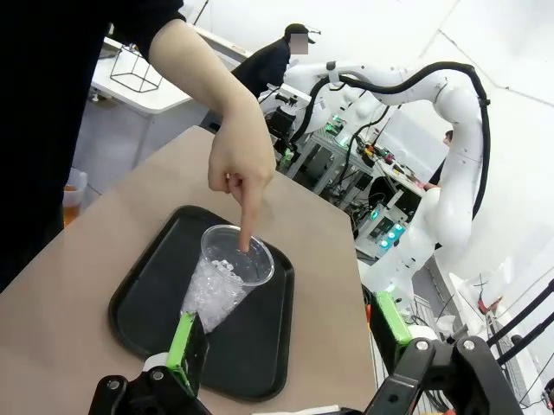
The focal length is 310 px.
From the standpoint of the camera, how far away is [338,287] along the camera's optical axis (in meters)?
0.70

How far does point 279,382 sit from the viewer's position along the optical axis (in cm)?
41.6

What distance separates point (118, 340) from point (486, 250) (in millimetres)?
3490

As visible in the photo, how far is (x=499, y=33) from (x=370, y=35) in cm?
203.4

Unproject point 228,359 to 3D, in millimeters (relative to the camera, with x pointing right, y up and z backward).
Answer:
(-80, -192, -413)

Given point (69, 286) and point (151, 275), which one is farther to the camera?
point (151, 275)

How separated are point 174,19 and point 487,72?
15.643 ft

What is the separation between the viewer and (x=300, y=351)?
0.50 m

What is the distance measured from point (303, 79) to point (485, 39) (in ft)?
14.15

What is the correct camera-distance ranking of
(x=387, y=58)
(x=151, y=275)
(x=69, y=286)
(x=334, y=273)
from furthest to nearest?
(x=387, y=58) > (x=334, y=273) > (x=151, y=275) > (x=69, y=286)

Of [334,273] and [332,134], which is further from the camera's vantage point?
[332,134]

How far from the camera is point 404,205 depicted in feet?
9.66

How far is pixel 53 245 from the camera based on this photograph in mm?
366

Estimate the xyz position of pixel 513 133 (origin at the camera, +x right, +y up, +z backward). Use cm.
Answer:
(285.2, 114.1, -304.0)

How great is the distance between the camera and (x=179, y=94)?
3.357ft

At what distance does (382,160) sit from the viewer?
2694 mm

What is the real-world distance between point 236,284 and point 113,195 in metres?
0.34

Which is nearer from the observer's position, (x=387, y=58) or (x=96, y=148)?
(x=96, y=148)

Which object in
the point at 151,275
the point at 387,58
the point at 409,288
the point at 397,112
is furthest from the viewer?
the point at 387,58

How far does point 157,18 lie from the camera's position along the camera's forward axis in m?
0.36

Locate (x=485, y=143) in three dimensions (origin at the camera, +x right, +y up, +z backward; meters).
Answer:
(0.512, 0.209, -0.666)

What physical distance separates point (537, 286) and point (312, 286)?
93.48 inches

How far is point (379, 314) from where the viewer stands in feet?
0.43
